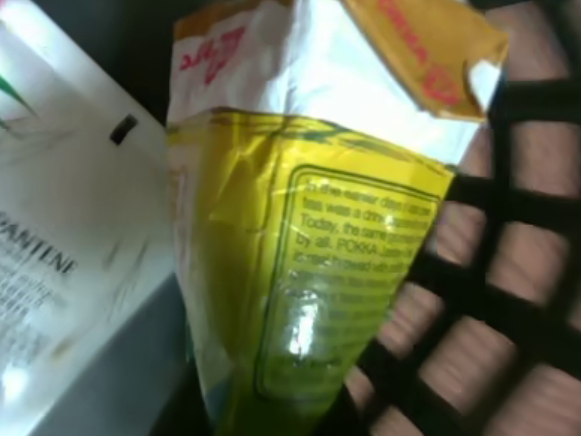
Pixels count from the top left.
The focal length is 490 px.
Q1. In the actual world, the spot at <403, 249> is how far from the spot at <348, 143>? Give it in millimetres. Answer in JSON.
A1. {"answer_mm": 19}

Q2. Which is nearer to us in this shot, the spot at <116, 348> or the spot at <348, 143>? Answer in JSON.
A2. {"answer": "spot at <348, 143>"}

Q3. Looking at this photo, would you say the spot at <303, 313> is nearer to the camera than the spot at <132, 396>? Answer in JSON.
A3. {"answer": true}

